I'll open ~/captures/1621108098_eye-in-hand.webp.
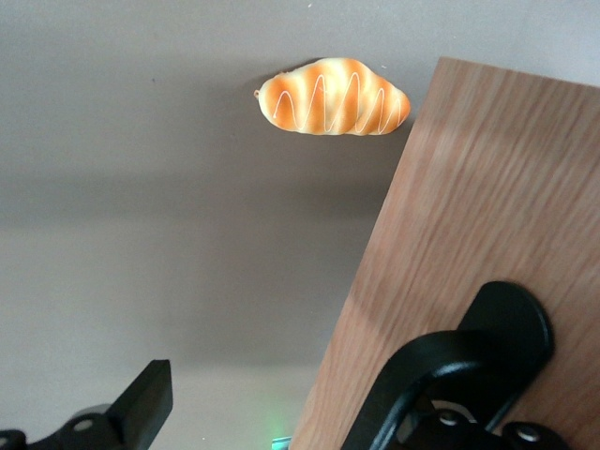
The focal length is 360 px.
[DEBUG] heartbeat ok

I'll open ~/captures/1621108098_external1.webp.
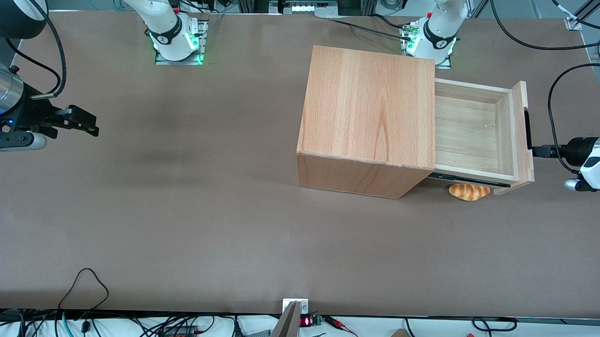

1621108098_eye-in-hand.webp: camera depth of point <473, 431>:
10 centimetres
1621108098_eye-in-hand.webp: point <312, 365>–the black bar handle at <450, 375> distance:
42 centimetres
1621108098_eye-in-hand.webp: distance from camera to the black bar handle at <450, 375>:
11 centimetres
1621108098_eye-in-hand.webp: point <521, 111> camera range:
12 centimetres
